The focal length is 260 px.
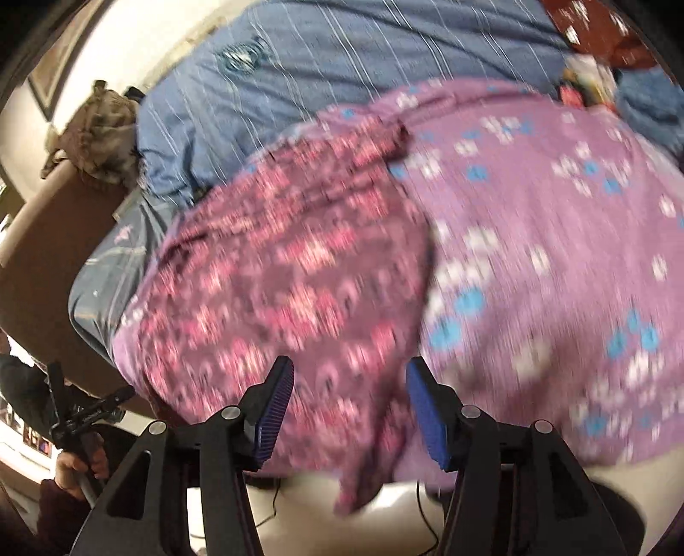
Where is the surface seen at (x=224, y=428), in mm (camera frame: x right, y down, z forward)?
(-37, 41, 65)

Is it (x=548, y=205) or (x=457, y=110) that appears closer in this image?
(x=548, y=205)

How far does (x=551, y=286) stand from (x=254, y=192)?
442 millimetres

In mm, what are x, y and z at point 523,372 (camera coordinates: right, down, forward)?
(106, 48, 126)

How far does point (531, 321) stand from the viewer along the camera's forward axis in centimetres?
13.9

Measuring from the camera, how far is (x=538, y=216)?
0.566 ft

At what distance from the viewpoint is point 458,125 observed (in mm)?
301

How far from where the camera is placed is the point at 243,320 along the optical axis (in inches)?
9.75

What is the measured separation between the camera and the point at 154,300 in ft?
1.147

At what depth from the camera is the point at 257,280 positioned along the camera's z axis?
26.6 centimetres

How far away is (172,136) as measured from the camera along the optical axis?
53.5cm

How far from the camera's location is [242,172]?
21.77 inches

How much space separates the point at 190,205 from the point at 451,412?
2.602 feet

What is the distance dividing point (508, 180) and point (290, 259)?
23.6 cm

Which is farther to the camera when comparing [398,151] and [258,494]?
[258,494]

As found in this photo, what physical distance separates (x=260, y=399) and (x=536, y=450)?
3.55 inches

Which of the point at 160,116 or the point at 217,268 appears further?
the point at 160,116

